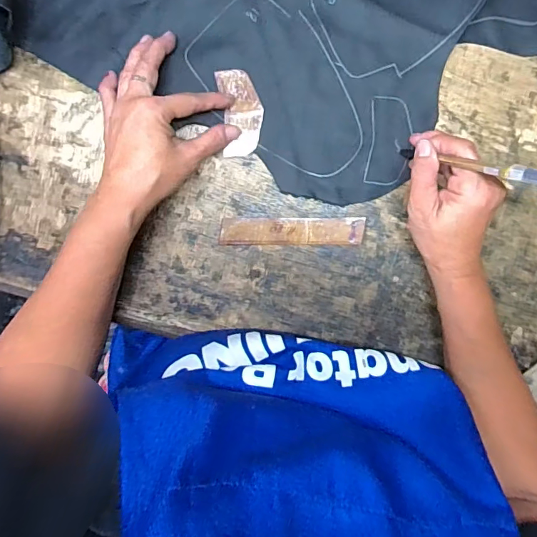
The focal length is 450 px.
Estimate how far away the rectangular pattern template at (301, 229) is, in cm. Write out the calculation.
Opposite edges: (220, 231), (364, 231)
True size: about 12.7 cm
Size in pixels = 364 - 220 = 144 px
Distance from the camera = focal length * true size / size in pixels = 450 * 12.7 / 144 = 39.7 cm
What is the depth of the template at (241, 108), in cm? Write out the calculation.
Opposite edges: (235, 69), (244, 157)
True size: about 7.6 cm
Size in pixels = sqrt((244 - 235)^2 + (157 - 69)^2) = 88 px
Distance from the camera = focal length * true size / size in pixels = 450 * 7.6 / 88 = 38.9 cm
